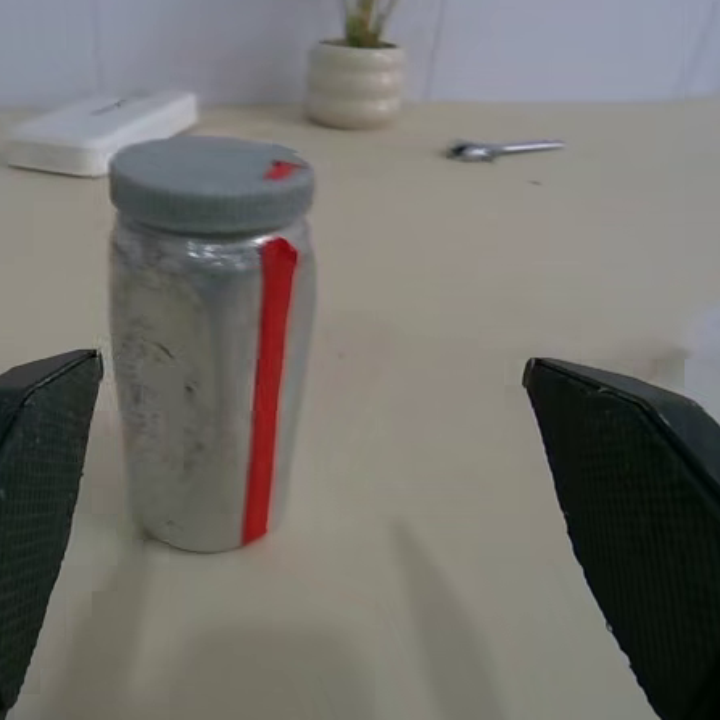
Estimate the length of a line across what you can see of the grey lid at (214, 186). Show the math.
Actual span: about 4.6 cm
Opposite edges: (110, 186), (313, 186)
Span in pixels = 313 - 110 = 203 px
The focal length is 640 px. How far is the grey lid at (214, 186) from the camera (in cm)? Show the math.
Depth = focal length * actual span / span in pixels = 640 * 4.6 / 203 = 14.5 cm
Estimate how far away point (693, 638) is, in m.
0.07
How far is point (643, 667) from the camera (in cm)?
7.2
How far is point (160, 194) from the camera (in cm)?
13.7
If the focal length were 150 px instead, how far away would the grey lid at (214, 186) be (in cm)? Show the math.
Depth = focal length * actual span / span in pixels = 150 * 4.6 / 203 = 3.4 cm
